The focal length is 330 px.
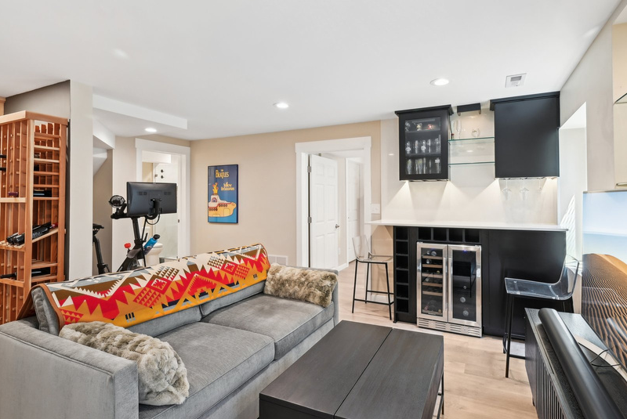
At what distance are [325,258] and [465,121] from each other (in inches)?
121

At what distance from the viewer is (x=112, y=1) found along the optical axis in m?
1.81

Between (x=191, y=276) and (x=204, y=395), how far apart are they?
105cm

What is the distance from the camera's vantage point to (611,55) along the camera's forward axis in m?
1.74

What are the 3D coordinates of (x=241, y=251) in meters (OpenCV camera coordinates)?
(-0.66, 0.38, 3.15)

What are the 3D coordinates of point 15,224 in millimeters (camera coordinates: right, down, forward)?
(-2540, 122, 3039)

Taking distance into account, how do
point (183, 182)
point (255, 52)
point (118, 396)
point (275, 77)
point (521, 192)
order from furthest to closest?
point (183, 182), point (521, 192), point (275, 77), point (255, 52), point (118, 396)

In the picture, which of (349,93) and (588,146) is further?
(349,93)

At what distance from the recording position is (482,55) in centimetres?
234

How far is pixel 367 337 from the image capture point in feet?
7.07

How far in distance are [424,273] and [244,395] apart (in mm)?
2248

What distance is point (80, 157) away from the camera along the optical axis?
3121mm

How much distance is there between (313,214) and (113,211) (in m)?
3.07

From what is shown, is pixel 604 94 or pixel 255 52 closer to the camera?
pixel 604 94

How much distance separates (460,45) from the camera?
7.18ft

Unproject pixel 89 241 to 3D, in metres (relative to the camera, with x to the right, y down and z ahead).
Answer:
(-2.03, 0.29, 3.19)

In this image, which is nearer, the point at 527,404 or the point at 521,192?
the point at 527,404

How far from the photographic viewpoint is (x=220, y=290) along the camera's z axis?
9.03ft

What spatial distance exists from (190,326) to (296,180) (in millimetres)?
3005

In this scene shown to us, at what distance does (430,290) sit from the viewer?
348cm

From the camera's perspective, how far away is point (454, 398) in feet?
7.40

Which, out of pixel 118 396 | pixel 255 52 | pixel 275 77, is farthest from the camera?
pixel 275 77

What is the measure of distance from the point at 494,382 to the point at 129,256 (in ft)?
12.2
